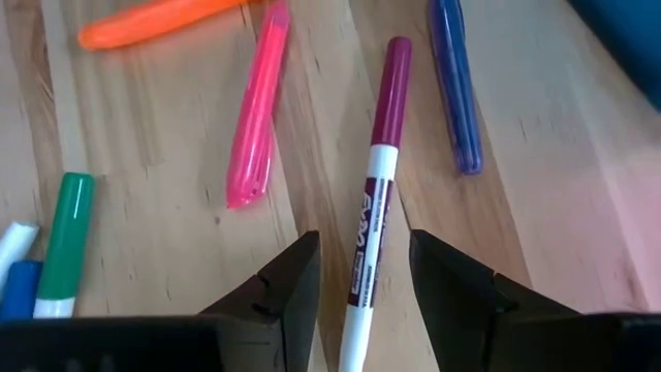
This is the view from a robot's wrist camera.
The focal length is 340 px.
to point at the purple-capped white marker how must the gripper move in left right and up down 0.004 m right, 0.010 m up
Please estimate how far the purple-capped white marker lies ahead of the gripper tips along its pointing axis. approximately 0.026 m
